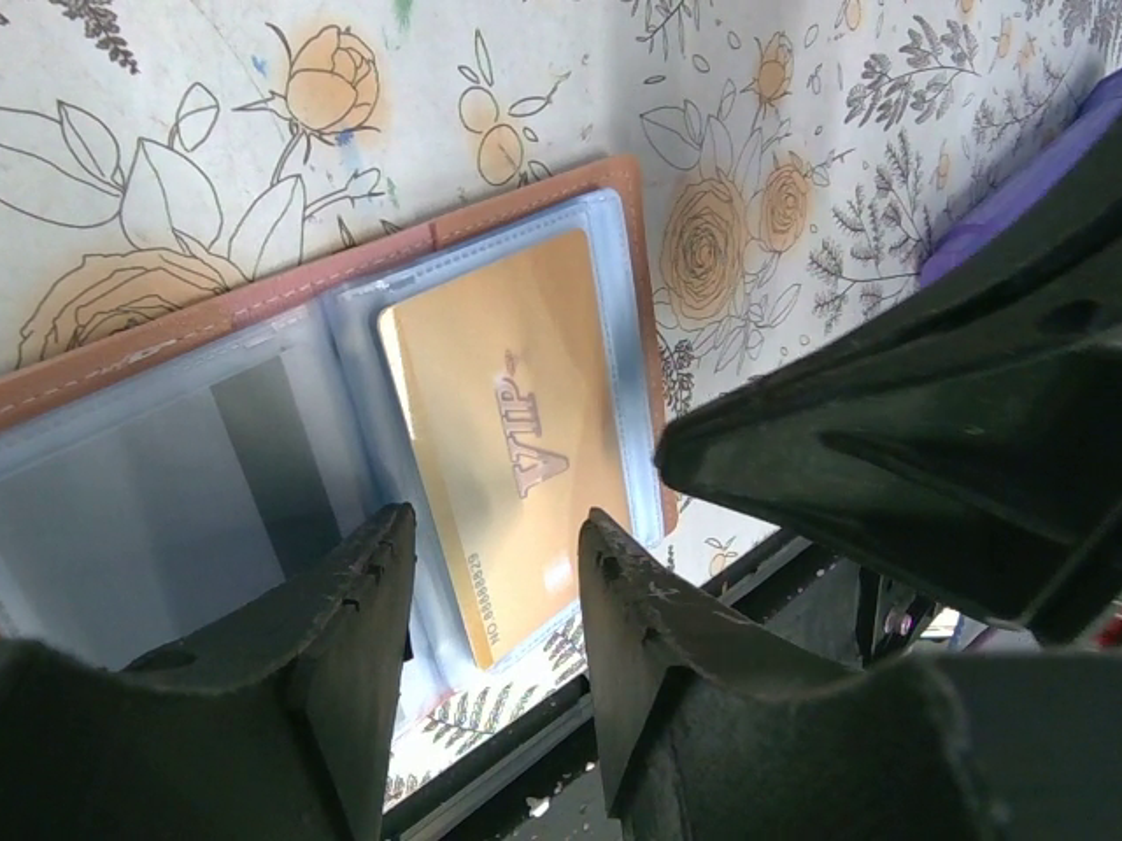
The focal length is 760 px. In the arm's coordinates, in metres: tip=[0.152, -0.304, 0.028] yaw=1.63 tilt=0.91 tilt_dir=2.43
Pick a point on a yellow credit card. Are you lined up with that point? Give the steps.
Yellow credit card: pixel (491, 342)
Where the gripper would land if lowered straight down: (465, 511)
Offset right in the picture: about 0.008 m
Offset up in the picture: about 0.035 m
Picture right, in the arm's axes = (cos(yaw), sin(yaw)) = (cos(1.63), sin(1.63)) = (-0.059, 0.998)
Picture up, in the arm's axes = (-sin(yaw), cos(yaw)) = (-0.998, -0.059)
Move = offset right * picture right + offset up * picture up = 0.008 * (-0.059, 0.998) + 0.035 * (-0.998, -0.059) = (-0.035, 0.006) m
New position = tip + move = (0.152, -0.304) + (-0.035, 0.006) = (0.117, -0.298) m
Length of the move = sqrt((-0.035)^2 + 0.006^2) = 0.036 m
Lined up (within 0.02 m)? 0.036 >= 0.02, so no
